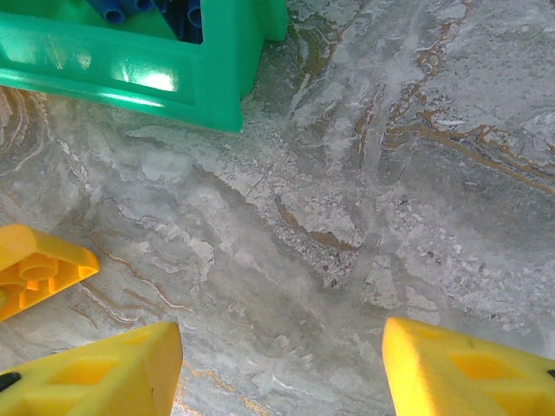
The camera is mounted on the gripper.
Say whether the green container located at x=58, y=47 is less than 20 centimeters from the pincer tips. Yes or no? Yes
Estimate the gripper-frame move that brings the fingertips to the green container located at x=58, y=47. Left: 8.3 centimeters, then up: 7.3 centimeters, then forward: 7.0 centimeters
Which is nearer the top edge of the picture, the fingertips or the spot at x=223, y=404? The fingertips
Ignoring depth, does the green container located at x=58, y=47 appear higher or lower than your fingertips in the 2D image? Higher
